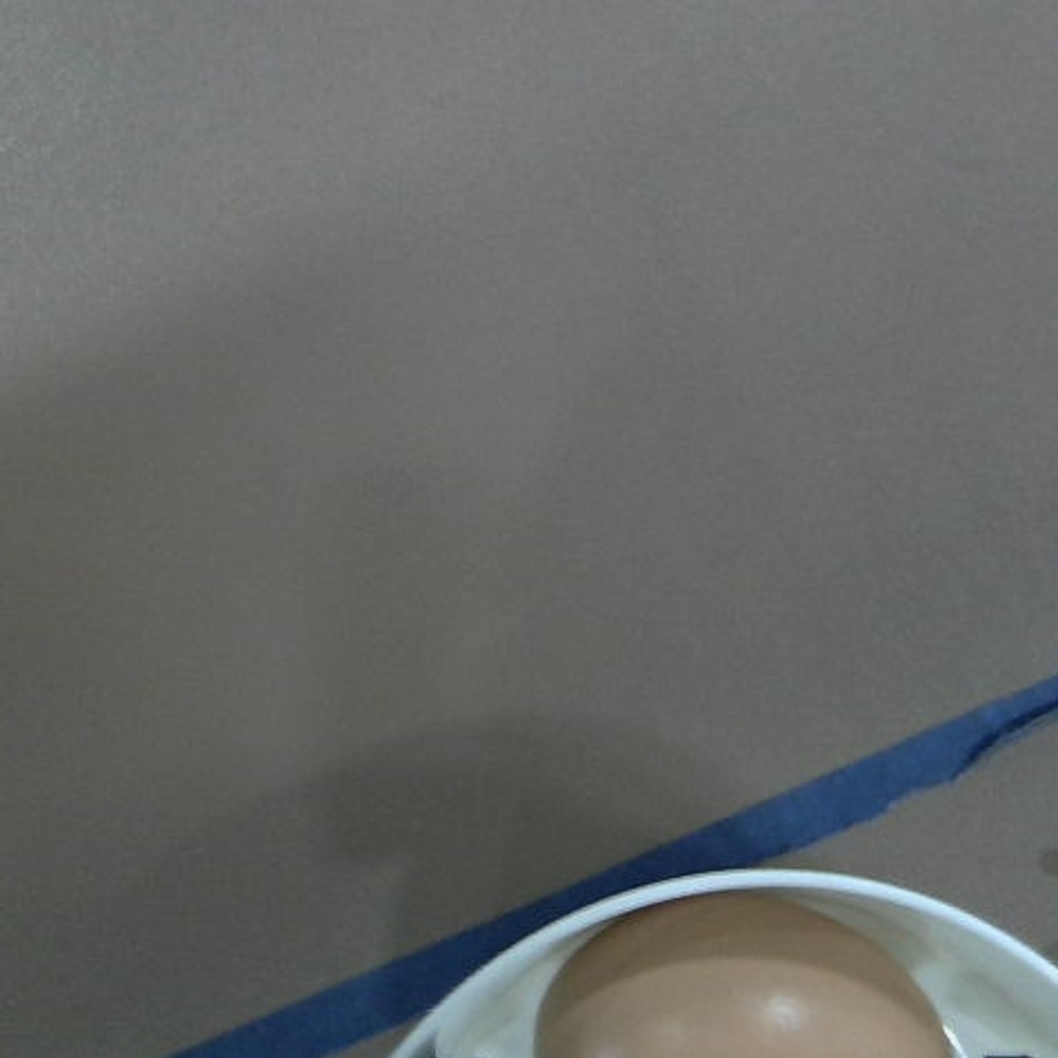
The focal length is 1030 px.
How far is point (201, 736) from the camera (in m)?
0.178
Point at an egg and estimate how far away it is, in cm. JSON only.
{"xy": [734, 979], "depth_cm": 14.4}
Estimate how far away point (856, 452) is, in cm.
18.7
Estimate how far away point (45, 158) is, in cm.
18.7
